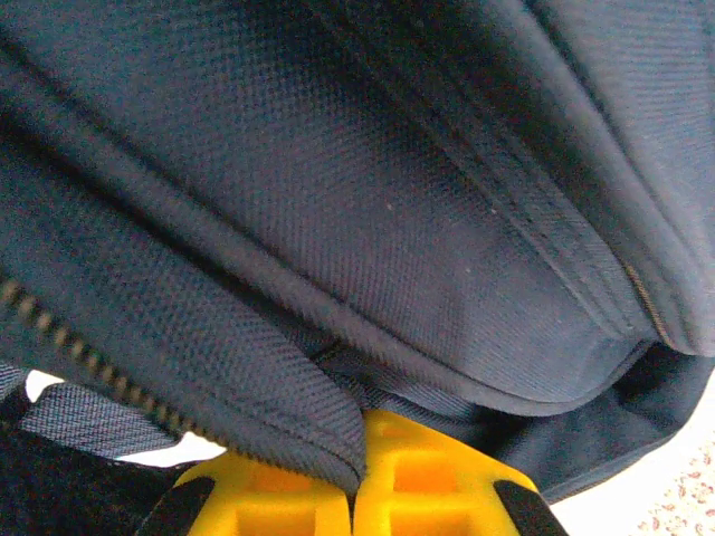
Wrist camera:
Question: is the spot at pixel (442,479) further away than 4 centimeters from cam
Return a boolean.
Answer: true

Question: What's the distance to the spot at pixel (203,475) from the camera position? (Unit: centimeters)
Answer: approx. 6.5 centimeters

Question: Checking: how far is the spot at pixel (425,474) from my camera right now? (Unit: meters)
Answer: approx. 0.073 meters

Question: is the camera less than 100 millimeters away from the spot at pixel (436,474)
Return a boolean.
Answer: true

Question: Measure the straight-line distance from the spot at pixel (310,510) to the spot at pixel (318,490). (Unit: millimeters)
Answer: approx. 3 millimeters

